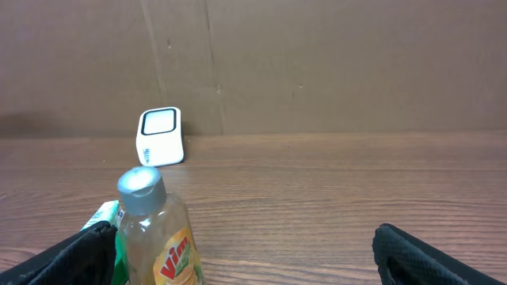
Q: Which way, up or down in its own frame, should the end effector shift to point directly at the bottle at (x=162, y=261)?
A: down
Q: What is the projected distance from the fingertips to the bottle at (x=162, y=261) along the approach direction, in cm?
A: 6.8
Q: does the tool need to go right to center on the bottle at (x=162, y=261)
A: no
